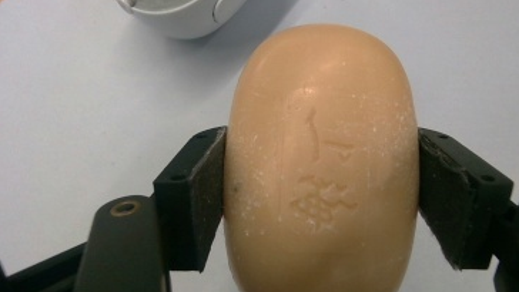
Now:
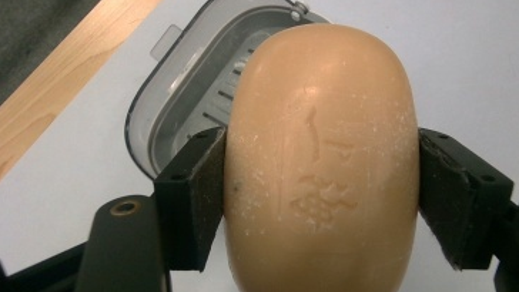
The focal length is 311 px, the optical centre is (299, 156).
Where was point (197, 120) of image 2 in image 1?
out of view
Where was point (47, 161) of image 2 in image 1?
[17, 13]
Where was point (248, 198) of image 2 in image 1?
moved
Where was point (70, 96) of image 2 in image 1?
out of view
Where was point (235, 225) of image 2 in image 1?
on the gripper
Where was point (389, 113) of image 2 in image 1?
moved
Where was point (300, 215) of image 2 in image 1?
moved
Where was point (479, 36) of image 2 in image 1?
out of view
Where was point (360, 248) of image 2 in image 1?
moved
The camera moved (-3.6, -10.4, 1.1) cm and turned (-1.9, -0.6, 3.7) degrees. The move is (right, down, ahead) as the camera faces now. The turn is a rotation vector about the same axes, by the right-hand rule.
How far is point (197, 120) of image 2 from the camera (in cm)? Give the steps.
In image 1: out of view, so can't triangulate
Depth by eye ≈ 18.3 cm
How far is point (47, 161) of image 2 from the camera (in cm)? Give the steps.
In image 1: (17, 13)
Lens distortion: small
With the camera's turn undone = (17, 13) rotated by (1.9, 0.6, -3.7) degrees = (10, 20)
Parallax in y = 20 − 161 = -141 px
Pixels from centre = 20 − 156 = -136 px
Depth = (focal length × move down − pixels from centre × move ahead) / parallax = (311 × (-10.4) − (-136) × 1.1) / (-141) = (-3234.4 − (-149.6)) / (-141) = -3084.8 / (-141) = 21.9 cm
